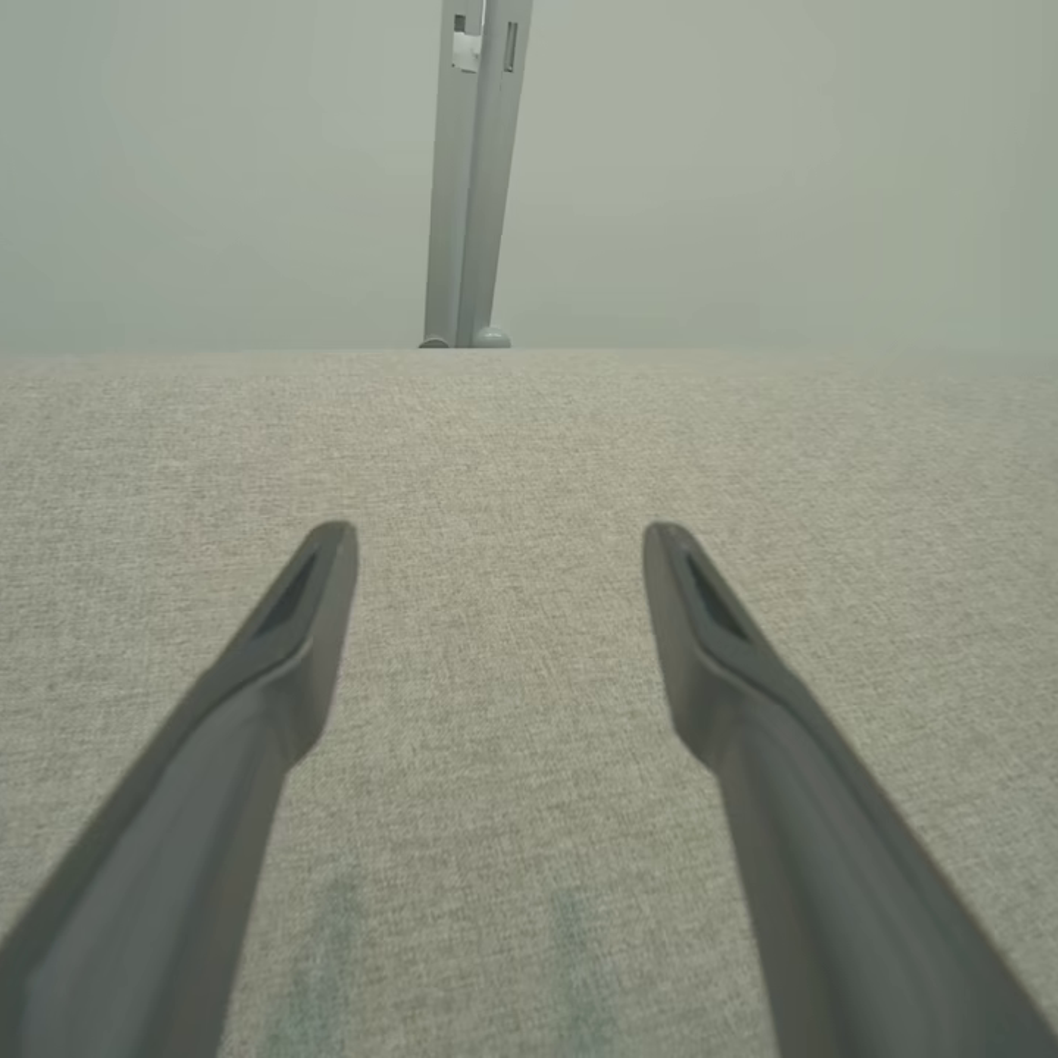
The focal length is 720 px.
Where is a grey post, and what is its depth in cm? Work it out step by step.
Position in the image: (470, 178)
Edges: (432, 171), (508, 176)
Size in pixels = √((508 - 432)² + (176 - 171)²) = 76 px
Real size ≈ 6.6 cm
Depth = focal length · real size / size in pixels = 720 · 6.6 / 76 = 62.5 cm
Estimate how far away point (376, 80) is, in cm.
54.1
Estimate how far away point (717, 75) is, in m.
0.606
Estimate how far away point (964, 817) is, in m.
0.169
